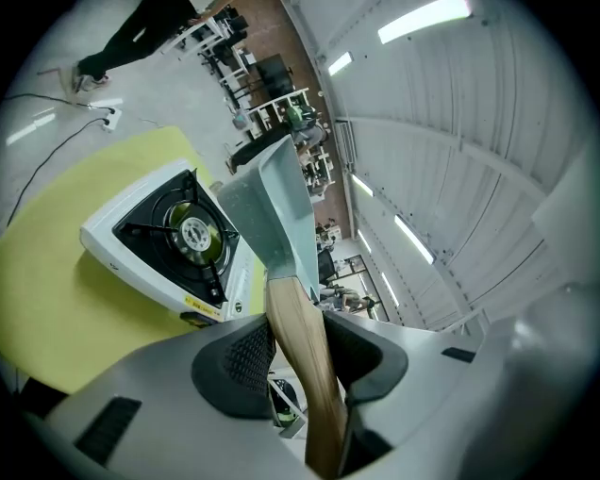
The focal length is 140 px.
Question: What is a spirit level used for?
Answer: It is used to check whether a surface is perfectly horizontal or vertical.

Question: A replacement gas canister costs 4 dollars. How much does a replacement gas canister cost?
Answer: 4 dollars

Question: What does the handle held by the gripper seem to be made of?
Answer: It seems to be made of wood.

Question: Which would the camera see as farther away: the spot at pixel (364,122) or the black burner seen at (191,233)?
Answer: the spot at pixel (364,122)

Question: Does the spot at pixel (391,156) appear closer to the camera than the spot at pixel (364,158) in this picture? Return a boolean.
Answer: true

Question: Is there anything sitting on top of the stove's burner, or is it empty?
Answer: The burner is empty, with nothing sitting on it.

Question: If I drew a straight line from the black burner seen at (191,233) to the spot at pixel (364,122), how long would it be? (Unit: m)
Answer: approx. 3.69 metres

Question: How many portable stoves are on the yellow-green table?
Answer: There is one portable stove on the table.

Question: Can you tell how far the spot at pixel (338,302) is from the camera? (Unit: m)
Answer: approx. 2.34 metres

